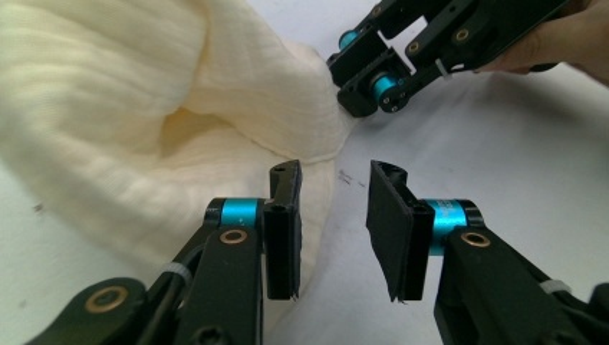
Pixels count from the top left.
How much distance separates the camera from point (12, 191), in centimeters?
14.8

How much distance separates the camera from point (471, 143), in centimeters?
18.8

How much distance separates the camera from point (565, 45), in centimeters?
15.6

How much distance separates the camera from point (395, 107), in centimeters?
16.7

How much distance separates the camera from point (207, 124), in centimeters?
17.3

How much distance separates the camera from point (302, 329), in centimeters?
12.2

